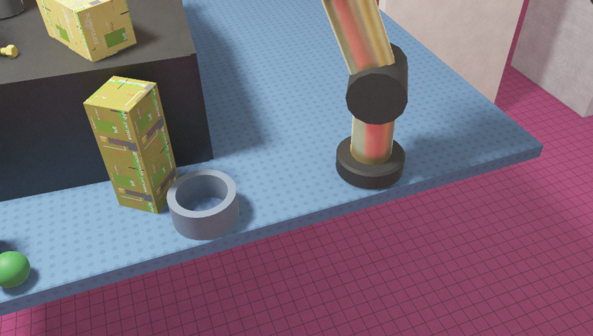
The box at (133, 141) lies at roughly 67.0 centimetres from the camera.
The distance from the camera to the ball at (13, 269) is 64.1 centimetres.
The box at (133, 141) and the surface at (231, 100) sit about 34.7 centimetres from each other.
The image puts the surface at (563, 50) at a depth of 217.2 centimetres.
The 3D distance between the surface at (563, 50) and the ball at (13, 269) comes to 225.0 centimetres.
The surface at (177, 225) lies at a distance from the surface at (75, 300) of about 99.0 centimetres.
